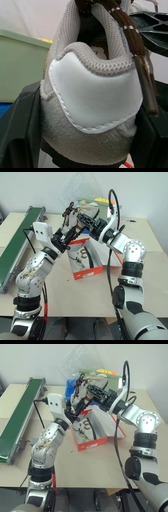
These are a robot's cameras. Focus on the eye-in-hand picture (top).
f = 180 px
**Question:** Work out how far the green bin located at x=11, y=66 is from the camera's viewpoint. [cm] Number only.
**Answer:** 38.9

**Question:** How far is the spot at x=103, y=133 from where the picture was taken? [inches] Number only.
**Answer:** 2.7

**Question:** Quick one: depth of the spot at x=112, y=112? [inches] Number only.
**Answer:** 2.7

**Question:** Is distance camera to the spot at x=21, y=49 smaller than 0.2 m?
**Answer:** no

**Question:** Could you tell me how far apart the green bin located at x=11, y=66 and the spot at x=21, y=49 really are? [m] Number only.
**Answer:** 0.045

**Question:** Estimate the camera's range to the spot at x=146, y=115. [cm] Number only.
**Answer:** 7.0

